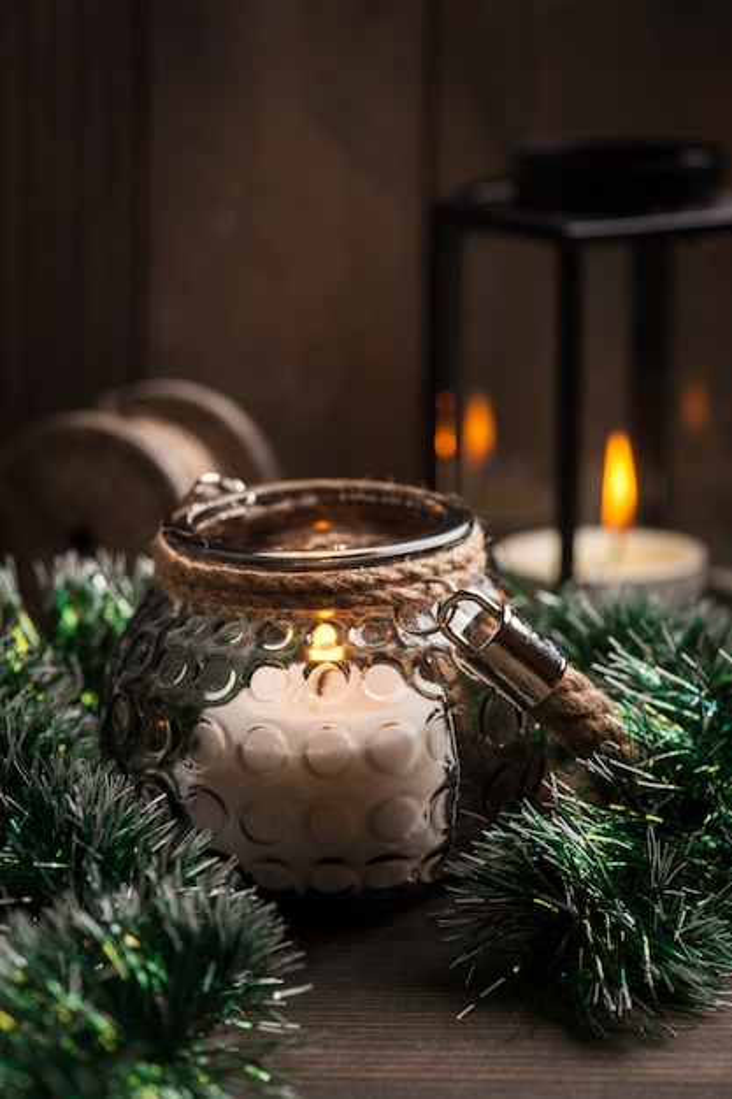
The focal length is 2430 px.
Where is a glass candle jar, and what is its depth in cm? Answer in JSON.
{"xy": [313, 683], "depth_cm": 52.4}
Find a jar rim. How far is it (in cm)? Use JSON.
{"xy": [311, 525], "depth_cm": 58.8}
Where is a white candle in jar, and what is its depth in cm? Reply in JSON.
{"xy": [327, 771], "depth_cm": 52.0}
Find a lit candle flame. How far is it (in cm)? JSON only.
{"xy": [618, 483], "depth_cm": 84.2}
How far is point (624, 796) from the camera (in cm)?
53.7
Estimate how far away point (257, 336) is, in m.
1.119
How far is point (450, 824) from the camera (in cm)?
53.5
